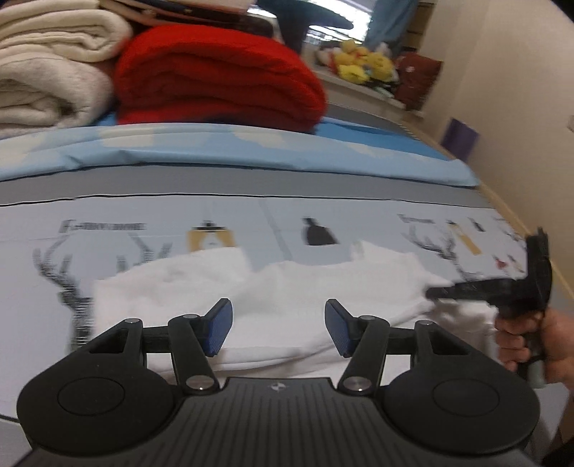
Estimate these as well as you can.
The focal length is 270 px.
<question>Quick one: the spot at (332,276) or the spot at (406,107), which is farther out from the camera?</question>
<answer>the spot at (406,107)</answer>
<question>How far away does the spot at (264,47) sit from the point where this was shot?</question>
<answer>approximately 49.9 cm</answer>
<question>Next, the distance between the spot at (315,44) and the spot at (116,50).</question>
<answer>approximately 166.7 cm</answer>
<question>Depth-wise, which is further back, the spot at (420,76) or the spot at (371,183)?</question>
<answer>the spot at (420,76)</answer>
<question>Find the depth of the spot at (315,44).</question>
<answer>approximately 156.7 cm</answer>
